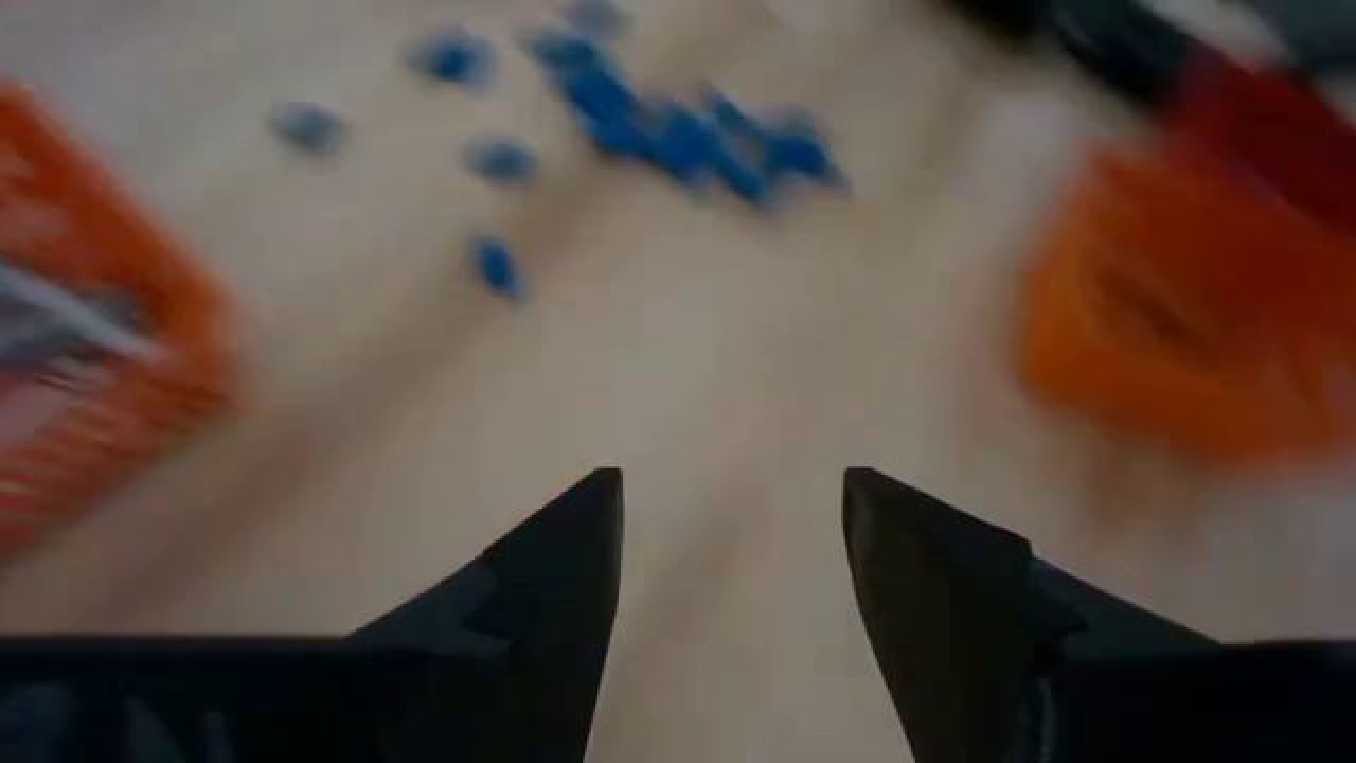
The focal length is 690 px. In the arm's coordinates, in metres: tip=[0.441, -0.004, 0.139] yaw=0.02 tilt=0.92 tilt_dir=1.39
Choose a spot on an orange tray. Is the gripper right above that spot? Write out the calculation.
Orange tray: pixel (77, 234)
Where the gripper would land: (611, 656)
Offset right in the picture ≈ -0.194 m
Offset up in the picture ≈ 0.126 m
Picture right, in the arm's axes = (cos(yaw), sin(yaw)) = (cos(0.02), sin(0.02)) = (1.000, 0.020)
Picture up, in the arm's axes = (-sin(yaw), cos(yaw)) = (-0.020, 1.000)
Move = offset right * picture right + offset up * picture up = -0.194 * (1.000, 0.020) + 0.126 * (-0.020, 1.000) = (-0.197, 0.122) m
New position = tip + move = (0.441, -0.004) + (-0.197, 0.122) = (0.244, 0.118) m
Distance to move = sqrt((-0.197)^2 + 0.122^2) = 0.232 m
Lined up (within 0.02 m)? 0.232 >= 0.02, so no
